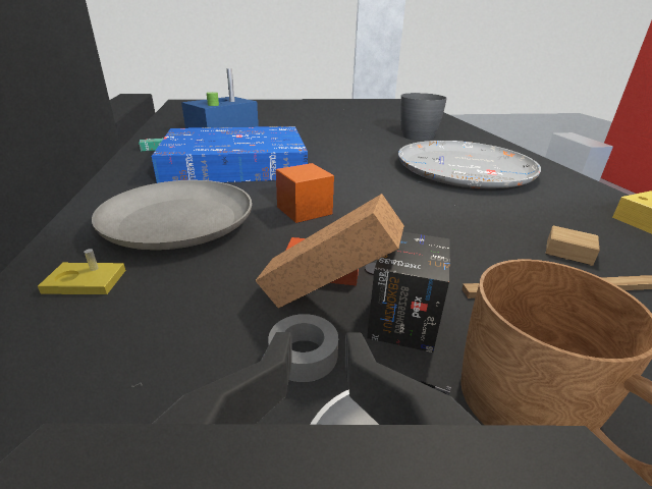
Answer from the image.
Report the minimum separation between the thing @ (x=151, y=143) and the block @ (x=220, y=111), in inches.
About 3 in.
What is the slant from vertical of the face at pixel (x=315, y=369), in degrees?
About 0°.
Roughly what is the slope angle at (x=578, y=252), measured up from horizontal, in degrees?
About 90°.
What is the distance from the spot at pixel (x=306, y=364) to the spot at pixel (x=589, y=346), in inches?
About 8 in.
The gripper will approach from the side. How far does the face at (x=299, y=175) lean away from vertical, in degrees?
About 90°.
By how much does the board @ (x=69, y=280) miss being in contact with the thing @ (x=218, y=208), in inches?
About 1 in.
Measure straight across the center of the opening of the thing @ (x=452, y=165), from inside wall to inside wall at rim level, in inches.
About 10 in.
